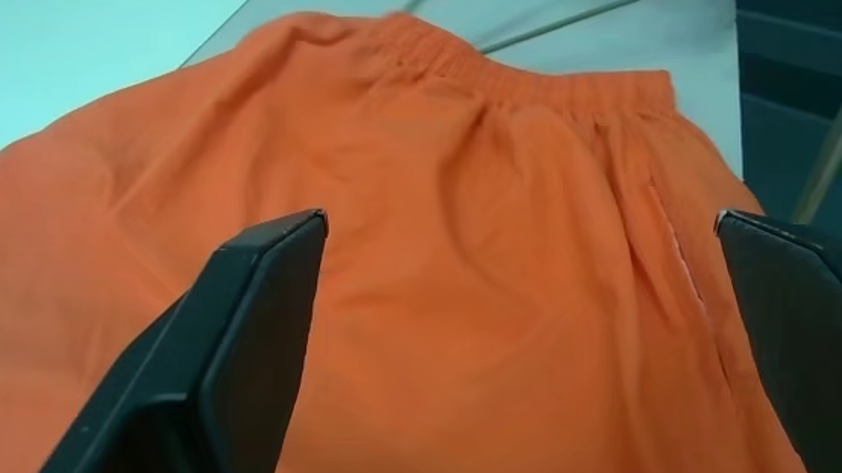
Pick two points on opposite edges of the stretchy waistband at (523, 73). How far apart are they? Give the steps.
True size ≈ 19.5 cm
Endpoints: (369, 39), (674, 107)
Size in pixels = √((674 - 369)² + (107 - 39)²) = 312 px
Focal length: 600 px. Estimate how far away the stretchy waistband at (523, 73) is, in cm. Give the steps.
Depth = focal length × true size / size in pixels = 600 × 19.5 / 312 = 37.5 cm
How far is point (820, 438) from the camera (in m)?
0.08
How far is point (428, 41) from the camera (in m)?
0.38
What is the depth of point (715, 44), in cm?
39.8
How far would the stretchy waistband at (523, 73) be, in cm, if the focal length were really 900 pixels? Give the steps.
Depth = focal length × true size / size in pixels = 900 × 19.5 / 312 = 56.2 cm
